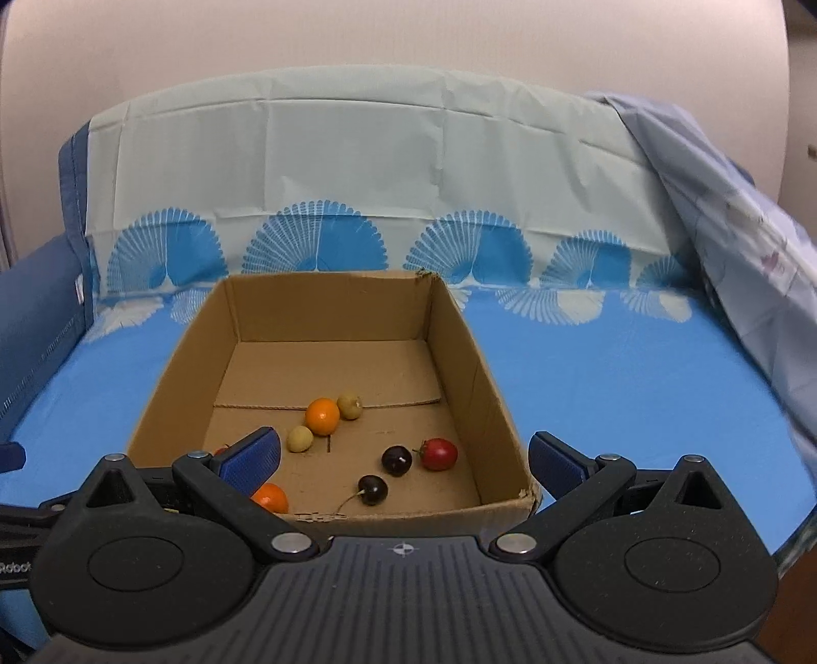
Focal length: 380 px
### Not the length, the width: how wide is the small orange fruit near (321, 416)?
a) 5.3 cm
b) 7.9 cm
c) 2.4 cm
d) 3.5 cm
d

### Need to know the nearer one: the small orange fruit near (321, 416) or the cardboard box near (270, 344).
a) the small orange fruit
b) the cardboard box
a

### what is distance between the cardboard box near (270, 344) and the pale yellow fruit near (299, 441)
a) 19.8 cm
b) 6.9 cm
c) 13.9 cm
d) 9.8 cm
a

